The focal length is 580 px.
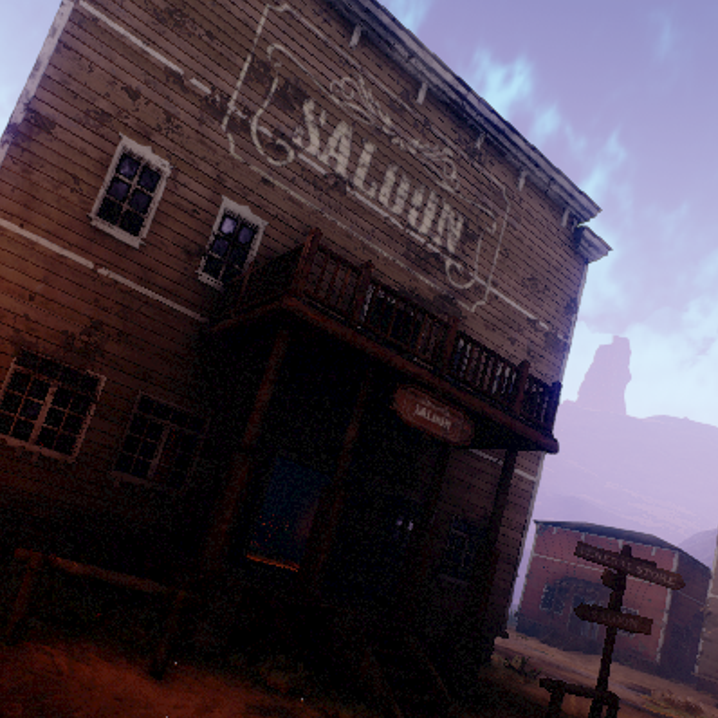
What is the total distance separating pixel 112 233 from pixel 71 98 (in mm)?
2227

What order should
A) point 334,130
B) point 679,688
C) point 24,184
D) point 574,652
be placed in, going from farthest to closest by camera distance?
1. point 574,652
2. point 679,688
3. point 334,130
4. point 24,184

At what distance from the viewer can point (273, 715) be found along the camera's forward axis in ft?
18.4

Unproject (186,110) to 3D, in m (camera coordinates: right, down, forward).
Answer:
(-3.17, -4.44, 10.70)

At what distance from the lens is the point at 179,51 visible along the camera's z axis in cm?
1076

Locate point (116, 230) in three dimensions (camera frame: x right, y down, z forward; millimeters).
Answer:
(-4116, -2146, 9598)

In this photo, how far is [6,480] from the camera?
8.21 meters

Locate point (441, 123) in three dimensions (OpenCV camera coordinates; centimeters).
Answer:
(183, -546, 1464)

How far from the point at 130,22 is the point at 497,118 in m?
8.89

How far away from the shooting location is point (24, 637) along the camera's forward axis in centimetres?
532

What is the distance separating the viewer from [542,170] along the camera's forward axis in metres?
16.5

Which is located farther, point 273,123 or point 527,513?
point 527,513

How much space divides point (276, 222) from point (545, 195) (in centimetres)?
858

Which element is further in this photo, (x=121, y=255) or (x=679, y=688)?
(x=679, y=688)

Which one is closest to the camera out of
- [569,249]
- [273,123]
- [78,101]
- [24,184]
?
[24,184]

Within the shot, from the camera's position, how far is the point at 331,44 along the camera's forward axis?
1287 cm

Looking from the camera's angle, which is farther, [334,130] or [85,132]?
[334,130]

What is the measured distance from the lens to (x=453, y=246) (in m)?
14.6

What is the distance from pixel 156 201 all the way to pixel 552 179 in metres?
11.0

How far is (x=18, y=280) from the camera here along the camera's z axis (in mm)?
8668

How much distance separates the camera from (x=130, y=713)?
4454 millimetres

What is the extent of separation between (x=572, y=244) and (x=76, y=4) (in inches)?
526

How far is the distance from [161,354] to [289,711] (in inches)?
246
